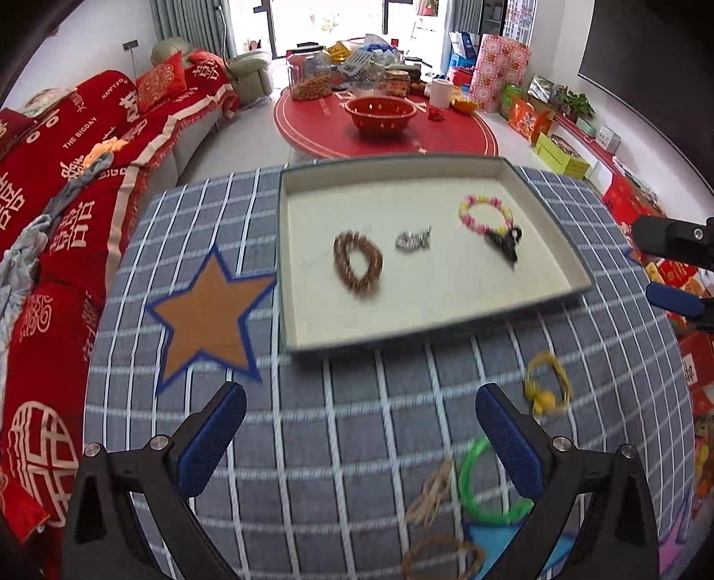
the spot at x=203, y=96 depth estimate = 43.0 inches.
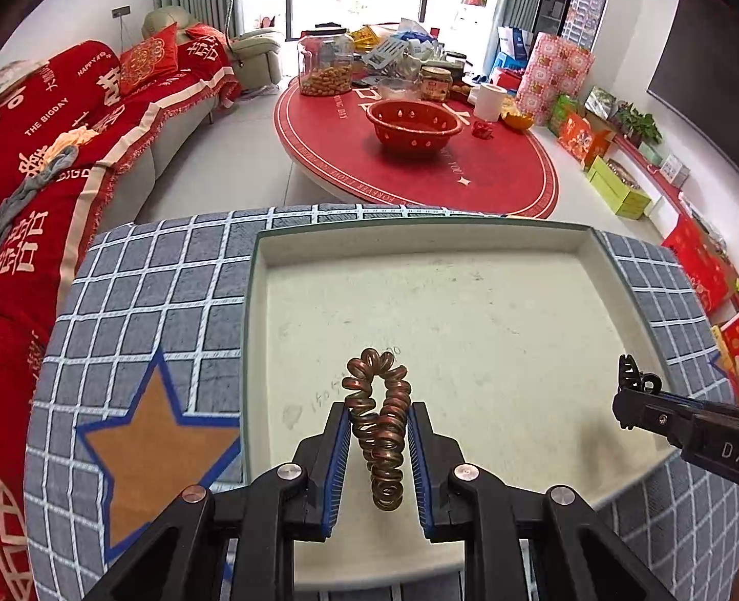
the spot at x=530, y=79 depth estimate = 63.6 inches.
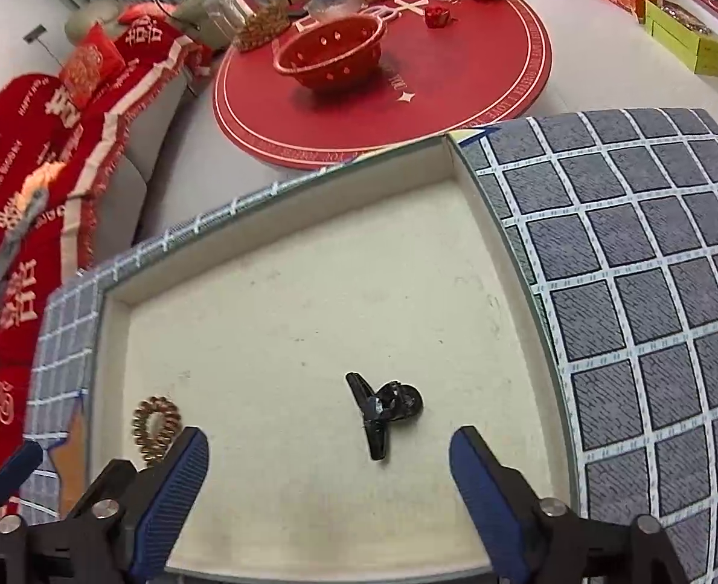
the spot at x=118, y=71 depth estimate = 50.6 inches.
